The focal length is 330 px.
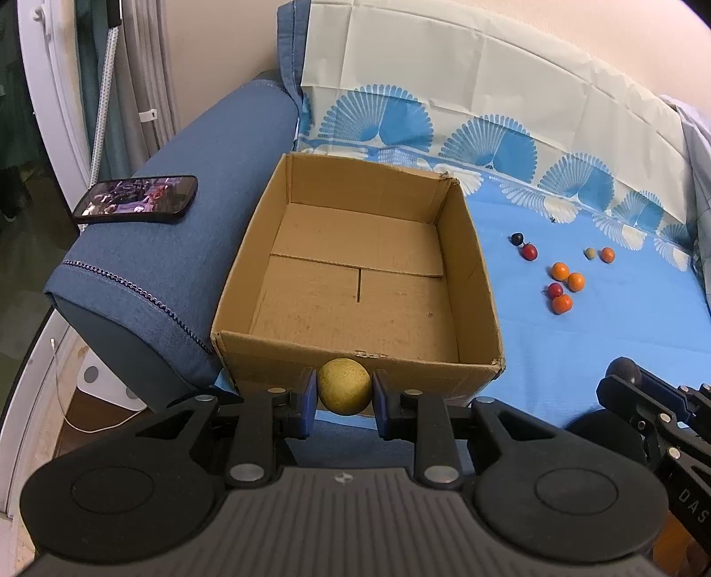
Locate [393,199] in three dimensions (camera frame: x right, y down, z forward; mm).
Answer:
(79, -164, 535)

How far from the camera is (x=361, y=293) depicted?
0.456m

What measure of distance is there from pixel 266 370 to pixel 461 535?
0.292 metres

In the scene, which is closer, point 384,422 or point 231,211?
point 384,422

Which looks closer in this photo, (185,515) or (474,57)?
(185,515)

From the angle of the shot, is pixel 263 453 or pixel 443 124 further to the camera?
pixel 443 124

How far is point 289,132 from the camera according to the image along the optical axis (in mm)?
621

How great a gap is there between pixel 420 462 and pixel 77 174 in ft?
3.938

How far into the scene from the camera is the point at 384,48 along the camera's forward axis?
1.902 feet

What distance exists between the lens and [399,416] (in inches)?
3.85

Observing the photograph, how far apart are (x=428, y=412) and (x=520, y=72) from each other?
837 millimetres

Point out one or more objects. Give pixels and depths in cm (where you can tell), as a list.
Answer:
- round yellow fruit (343, 385): 13.4 cm
- fan-pattern cover (489, 111): 64.4 cm
- blue sofa armrest (178, 249): 31.6 cm
- open cardboard box (356, 355)
- phone (136, 200): 31.2 cm

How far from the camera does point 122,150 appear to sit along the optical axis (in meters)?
0.670

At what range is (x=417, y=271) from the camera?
48.9cm

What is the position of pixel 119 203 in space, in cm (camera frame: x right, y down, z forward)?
(-26.3, -10.9, 30.7)

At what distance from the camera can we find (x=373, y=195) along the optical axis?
53.3cm

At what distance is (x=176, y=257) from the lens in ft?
1.021

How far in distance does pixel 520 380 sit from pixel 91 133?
1138 mm
